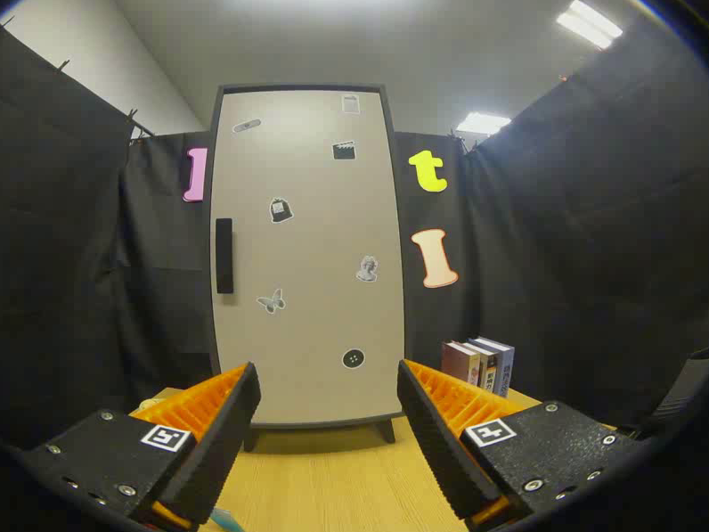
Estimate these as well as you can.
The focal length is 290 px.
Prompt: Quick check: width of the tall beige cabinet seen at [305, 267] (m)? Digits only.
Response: 0.328

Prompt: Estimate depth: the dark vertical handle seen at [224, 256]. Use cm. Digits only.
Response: 46.8

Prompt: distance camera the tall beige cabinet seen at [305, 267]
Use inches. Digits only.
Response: 19.5

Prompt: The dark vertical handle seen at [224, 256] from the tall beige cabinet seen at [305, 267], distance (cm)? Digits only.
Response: 14.1

